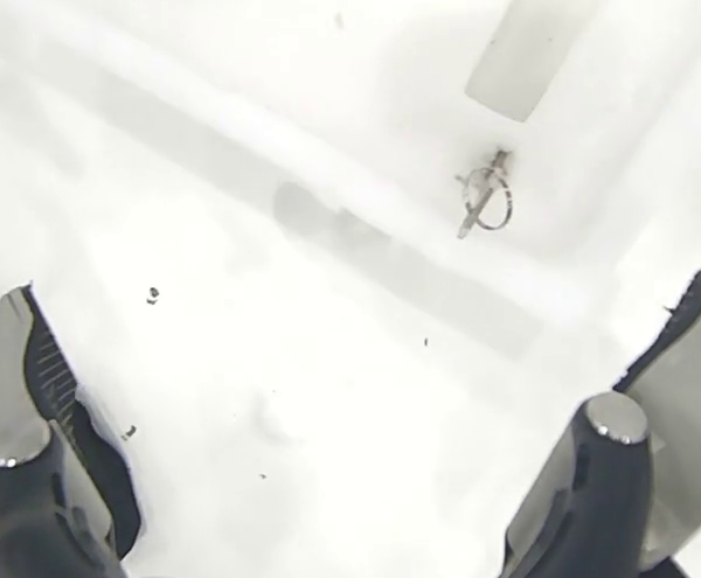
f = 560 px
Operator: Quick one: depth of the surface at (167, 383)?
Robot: The surface at (167, 383) appears at a camera distance of 29.1 cm.
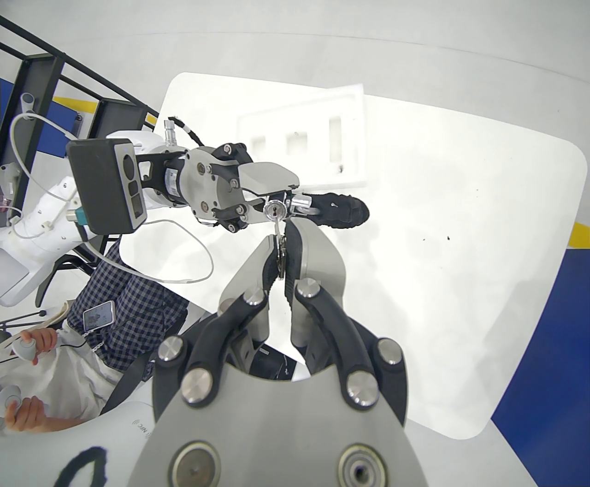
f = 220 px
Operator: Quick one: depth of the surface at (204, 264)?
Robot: The surface at (204, 264) appears at a camera distance of 57.1 cm.
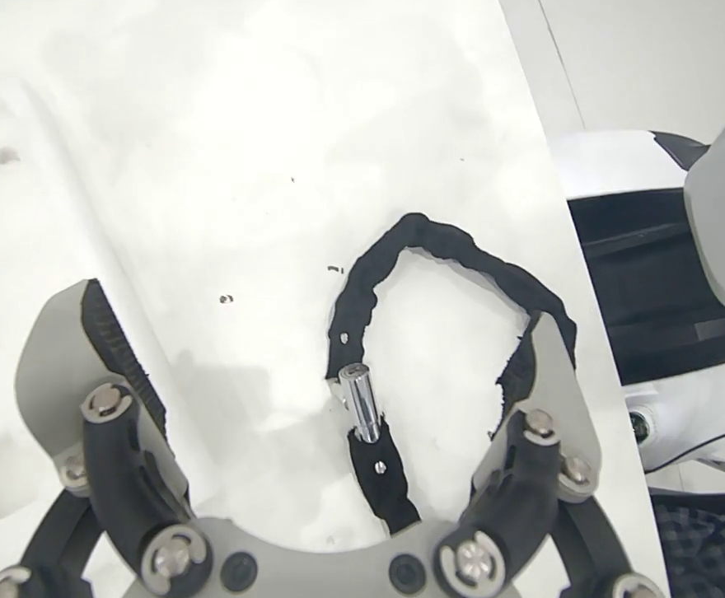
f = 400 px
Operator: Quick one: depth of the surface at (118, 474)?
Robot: The surface at (118, 474) appears at a camera distance of 6.8 cm.
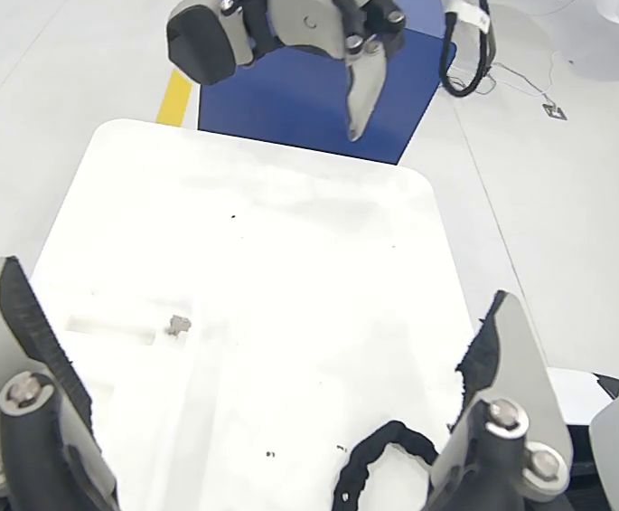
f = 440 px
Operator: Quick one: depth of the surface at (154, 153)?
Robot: The surface at (154, 153) appears at a camera distance of 69.9 cm.
